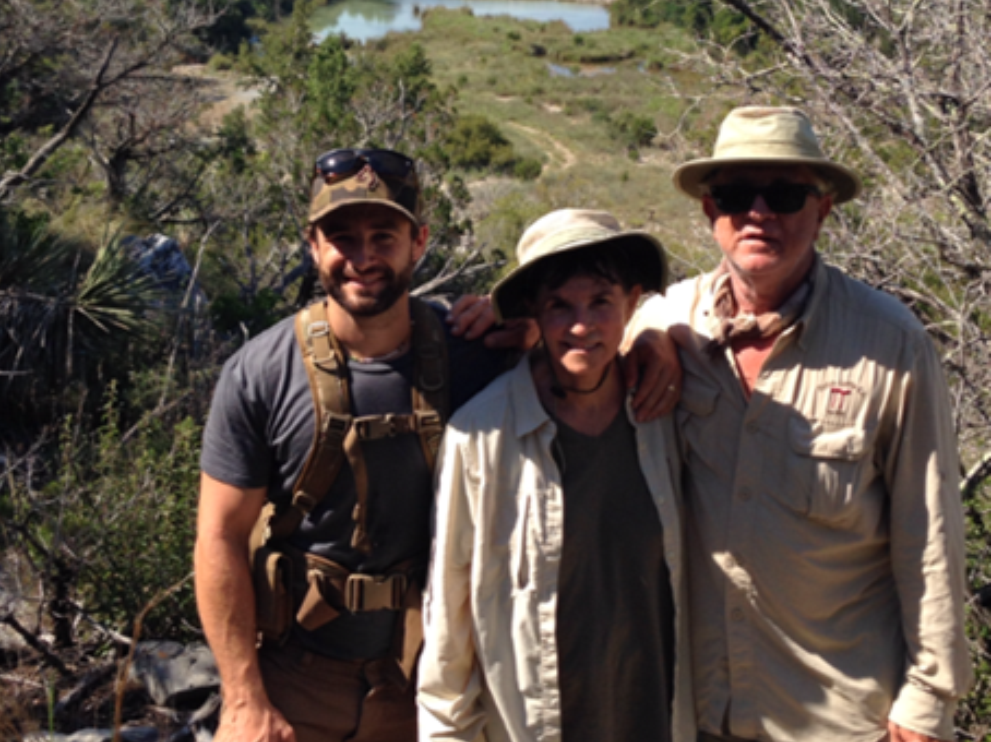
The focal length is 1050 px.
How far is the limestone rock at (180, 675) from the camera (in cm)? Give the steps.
Edge pixels: (132, 674), (218, 674)
True span ≈ 28.9 cm
Apparent span = 218 - 132 = 86 px
Distance = focal length · true span / apparent span = 1050 · 28.9 / 86 = 352.8 cm
